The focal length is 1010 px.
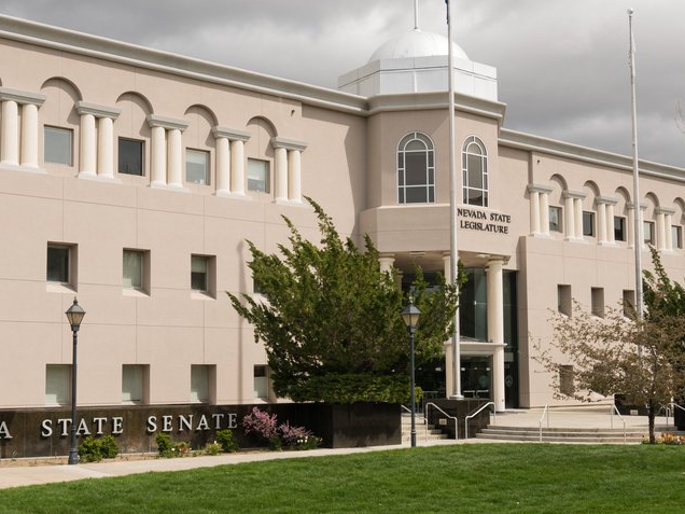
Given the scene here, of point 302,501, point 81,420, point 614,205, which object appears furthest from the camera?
point 614,205

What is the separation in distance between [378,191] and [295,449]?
15028 millimetres

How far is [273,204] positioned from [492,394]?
13.1m

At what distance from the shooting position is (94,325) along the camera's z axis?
31.9 meters

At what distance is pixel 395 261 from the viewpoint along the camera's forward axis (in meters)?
41.3

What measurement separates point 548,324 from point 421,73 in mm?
12703

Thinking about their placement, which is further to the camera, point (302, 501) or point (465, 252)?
point (465, 252)

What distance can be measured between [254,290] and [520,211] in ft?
54.3

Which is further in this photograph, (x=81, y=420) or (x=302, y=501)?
(x=81, y=420)

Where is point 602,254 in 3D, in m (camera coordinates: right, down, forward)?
(12.65, -0.09, 49.48)

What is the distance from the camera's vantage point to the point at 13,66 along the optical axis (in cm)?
3182

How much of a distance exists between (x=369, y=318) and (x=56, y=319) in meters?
9.95

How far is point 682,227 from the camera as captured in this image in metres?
55.8

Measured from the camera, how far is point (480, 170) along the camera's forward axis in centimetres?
4140

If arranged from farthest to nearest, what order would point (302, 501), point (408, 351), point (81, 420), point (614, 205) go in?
point (614, 205), point (408, 351), point (81, 420), point (302, 501)

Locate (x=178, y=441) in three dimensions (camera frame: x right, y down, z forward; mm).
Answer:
(-4442, 4977, 27119)

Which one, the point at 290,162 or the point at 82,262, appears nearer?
the point at 82,262

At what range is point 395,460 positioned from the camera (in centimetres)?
2001

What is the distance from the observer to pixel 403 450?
21.5 metres

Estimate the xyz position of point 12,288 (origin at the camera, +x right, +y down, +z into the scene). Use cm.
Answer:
(-1006, 95, 3059)

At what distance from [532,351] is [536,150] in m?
9.50

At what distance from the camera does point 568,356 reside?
4541cm

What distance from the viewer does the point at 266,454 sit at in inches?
1040
